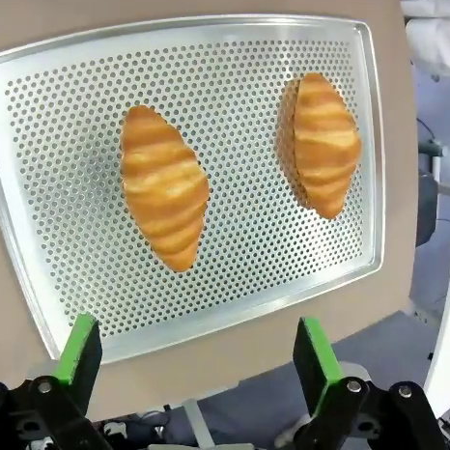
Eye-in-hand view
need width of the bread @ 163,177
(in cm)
6.6 cm
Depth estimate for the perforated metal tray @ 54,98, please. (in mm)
265 mm
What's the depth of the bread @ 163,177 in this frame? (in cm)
26.5 cm
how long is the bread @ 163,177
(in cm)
12.7 cm
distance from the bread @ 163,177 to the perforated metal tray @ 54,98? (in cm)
11.8 cm
